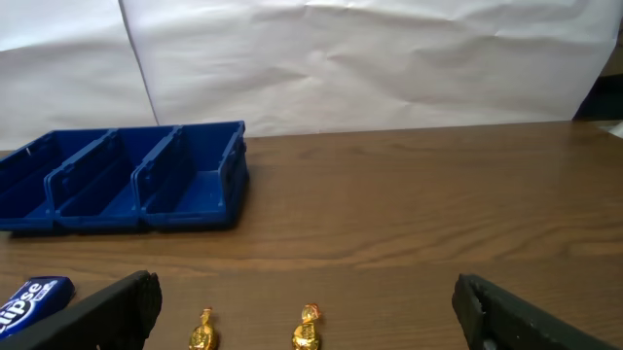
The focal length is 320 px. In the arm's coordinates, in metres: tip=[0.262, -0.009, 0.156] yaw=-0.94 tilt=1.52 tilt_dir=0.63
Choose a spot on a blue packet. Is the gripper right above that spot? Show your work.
Blue packet: at (42, 297)
Going straight down, the gripper lands: below the picture
Error right in the picture: about -0.248 m
Error up in the picture: about 0.112 m
Picture right, in the arm's axes = (cos(yaw), sin(yaw)) = (cos(-0.94), sin(-0.94)) = (0.590, -0.808)
Picture up, in the arm's axes = (-sin(yaw), cos(yaw)) = (0.808, 0.590)
Move = error right * picture right + error up * picture up = -0.248 * (0.590, -0.808) + 0.112 * (0.808, 0.590) = (-0.056, 0.266) m
Goal = tip + move = (0.262, -0.009) + (-0.056, 0.266) = (0.206, 0.257) m
Distance to move = sqrt((-0.056)^2 + 0.266^2) = 0.272 m
Lined up (within 0.02 m)? 0.272 >= 0.02, so no
